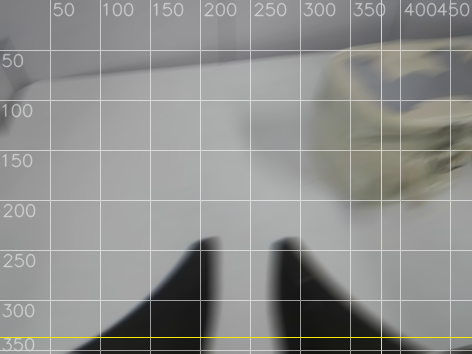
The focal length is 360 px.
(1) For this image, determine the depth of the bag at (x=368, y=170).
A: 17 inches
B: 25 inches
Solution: A
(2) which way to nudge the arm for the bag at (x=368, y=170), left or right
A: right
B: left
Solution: A
